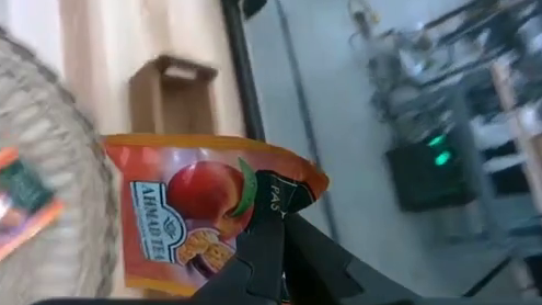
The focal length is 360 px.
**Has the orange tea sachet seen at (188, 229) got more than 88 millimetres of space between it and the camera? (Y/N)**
Y

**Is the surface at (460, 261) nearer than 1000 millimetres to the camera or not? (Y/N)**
N

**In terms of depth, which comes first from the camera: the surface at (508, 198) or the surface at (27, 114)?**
The surface at (27, 114)

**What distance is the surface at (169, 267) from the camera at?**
117 millimetres

